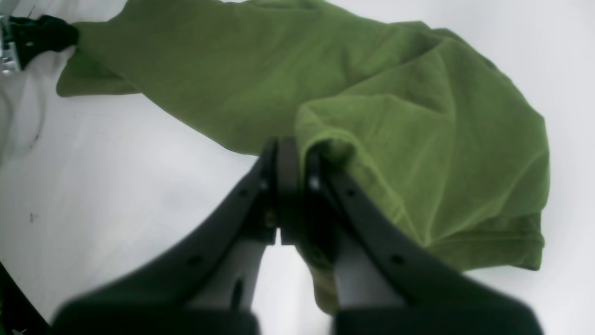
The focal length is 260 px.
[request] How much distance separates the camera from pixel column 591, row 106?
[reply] 23.1 centimetres
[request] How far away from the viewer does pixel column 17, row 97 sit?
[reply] 43.8 centimetres
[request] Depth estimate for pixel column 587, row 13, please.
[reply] 25.1 centimetres
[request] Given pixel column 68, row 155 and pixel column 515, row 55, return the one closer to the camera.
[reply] Pixel column 515, row 55
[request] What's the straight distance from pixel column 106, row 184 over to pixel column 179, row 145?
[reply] 11.9 centimetres
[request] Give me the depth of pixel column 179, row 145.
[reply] 33.1 centimetres
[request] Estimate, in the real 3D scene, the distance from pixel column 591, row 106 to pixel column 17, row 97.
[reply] 79.7 centimetres
